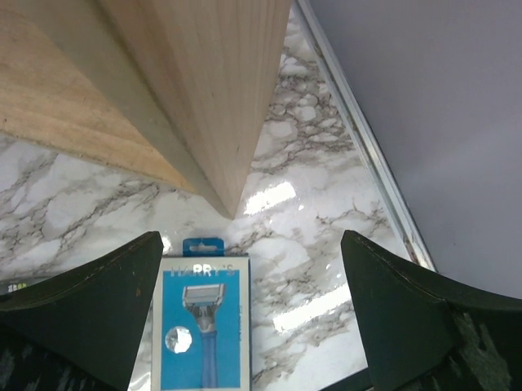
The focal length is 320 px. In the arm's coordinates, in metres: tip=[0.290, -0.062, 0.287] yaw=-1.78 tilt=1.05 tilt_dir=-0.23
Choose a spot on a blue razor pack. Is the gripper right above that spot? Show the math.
Blue razor pack: at (201, 327)
Spot straight below the gripper: (249, 249)
Offset right in the picture ≈ -0.055 m
Offset up in the picture ≈ -0.089 m
Picture right, in the arm's axes = (cos(yaw), sin(yaw)) = (cos(-1.78), sin(-1.78)) = (-0.208, -0.978)
Picture up, in the arm's axes = (-sin(yaw), cos(yaw)) = (0.978, -0.208)
Move = offset right * picture right + offset up * picture up = -0.055 * (-0.208, -0.978) + (-0.089) * (0.978, -0.208) = (-0.076, 0.072) m
Target = tip + move = (0.290, -0.062) + (-0.076, 0.072) = (0.214, 0.010) m
Length of the move = sqrt((-0.076)^2 + 0.072^2) = 0.105 m
Lined up (within 0.02 m)? 0.105 >= 0.02, so no
